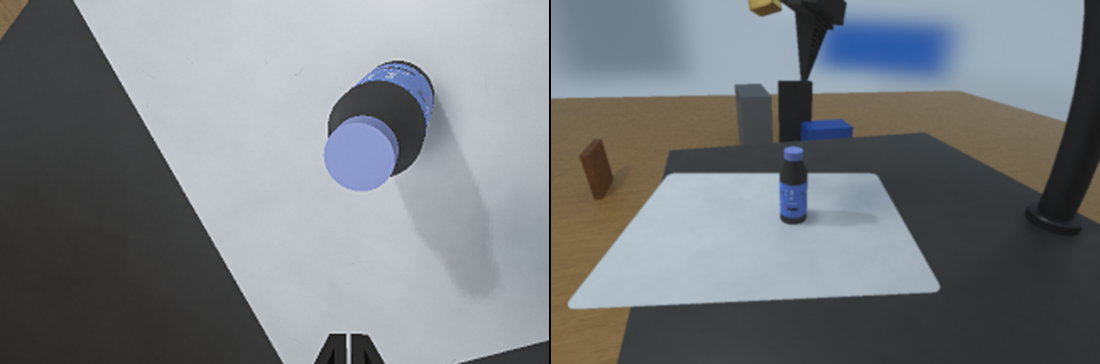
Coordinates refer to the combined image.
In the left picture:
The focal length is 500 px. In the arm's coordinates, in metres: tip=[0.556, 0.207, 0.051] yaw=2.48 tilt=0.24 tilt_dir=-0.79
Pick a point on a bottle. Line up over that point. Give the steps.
Bottle: pixel (376, 125)
Spot straight below the gripper: (410, 154)
Gap right in the picture ≈ -0.013 m
Gap up in the picture ≈ 0.020 m
Picture right, in the arm's axes = (cos(yaw), sin(yaw)) = (cos(2.48), sin(2.48)) = (-0.789, 0.614)
Picture up, in the arm's axes = (-sin(yaw), cos(yaw)) = (-0.614, -0.789)
Move = gap right × picture right + gap up × picture up = -0.013 × (-0.789, 0.614) + 0.020 × (-0.614, -0.789) = (-0.002, -0.024) m
Target = tip + move = (0.556, 0.207) + (-0.002, -0.024) = (0.554, 0.183) m
Distance to move = √((-0.002)² + (-0.024)²) = 0.024 m
Lined up before moving (within 0.02 m)? 0.024 ≥ 0.02, so no
